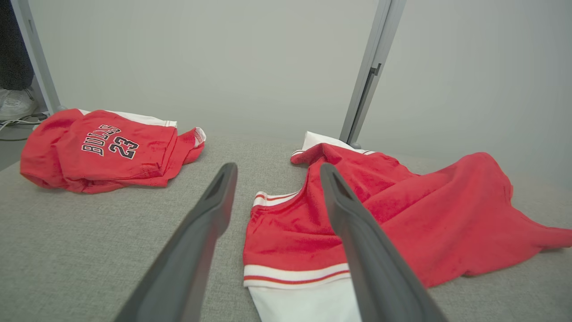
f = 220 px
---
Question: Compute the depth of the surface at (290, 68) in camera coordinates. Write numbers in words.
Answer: Sixty-four centimetres.

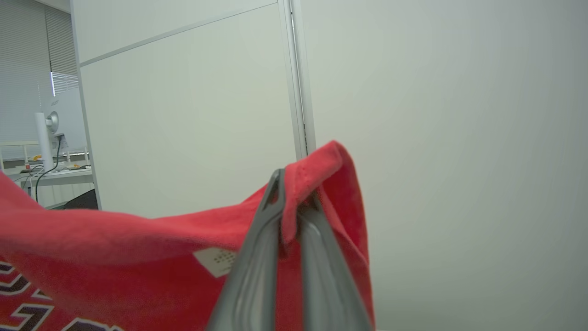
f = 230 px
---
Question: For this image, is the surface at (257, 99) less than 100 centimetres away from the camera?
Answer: Yes.

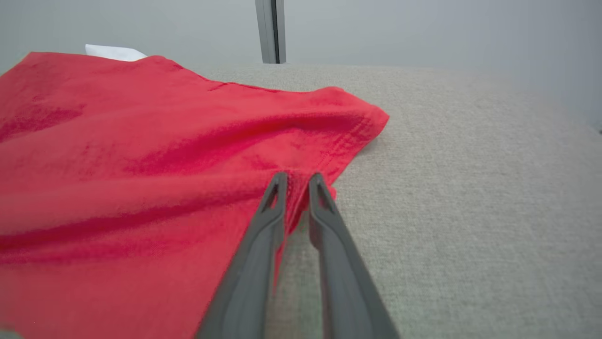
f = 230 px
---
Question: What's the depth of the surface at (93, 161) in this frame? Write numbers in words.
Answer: Fifteen centimetres.

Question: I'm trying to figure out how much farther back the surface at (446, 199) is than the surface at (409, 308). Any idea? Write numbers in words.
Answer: Four centimetres.

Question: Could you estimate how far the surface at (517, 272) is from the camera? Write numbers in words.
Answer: Twelve centimetres.

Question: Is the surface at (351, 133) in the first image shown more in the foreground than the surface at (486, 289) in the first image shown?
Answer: No.

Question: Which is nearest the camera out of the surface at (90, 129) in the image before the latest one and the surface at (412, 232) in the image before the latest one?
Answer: The surface at (412, 232) in the image before the latest one.

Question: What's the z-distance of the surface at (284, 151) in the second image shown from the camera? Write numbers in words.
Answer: Seventy-six centimetres.

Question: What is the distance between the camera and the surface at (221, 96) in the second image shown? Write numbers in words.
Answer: Eighty centimetres.

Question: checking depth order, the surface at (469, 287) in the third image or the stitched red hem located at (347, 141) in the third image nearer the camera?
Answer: The surface at (469, 287) in the third image.

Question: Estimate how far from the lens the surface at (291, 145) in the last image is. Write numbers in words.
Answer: Seventeen centimetres.

